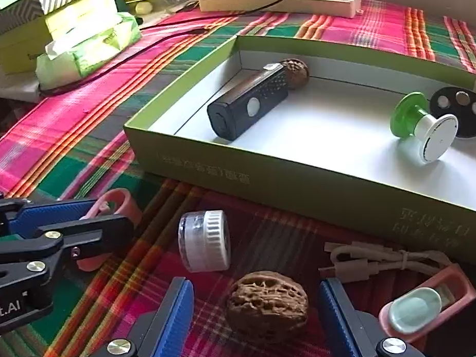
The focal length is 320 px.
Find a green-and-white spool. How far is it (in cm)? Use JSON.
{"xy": [425, 123], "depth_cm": 15.9}
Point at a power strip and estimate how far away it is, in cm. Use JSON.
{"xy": [324, 4], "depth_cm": 36.5}
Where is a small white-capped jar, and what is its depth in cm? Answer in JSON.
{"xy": [204, 241], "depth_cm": 12.7}
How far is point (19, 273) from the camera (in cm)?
8.2
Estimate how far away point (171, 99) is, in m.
0.20
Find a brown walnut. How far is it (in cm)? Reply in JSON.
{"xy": [268, 306], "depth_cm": 10.4}
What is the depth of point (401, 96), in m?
0.22
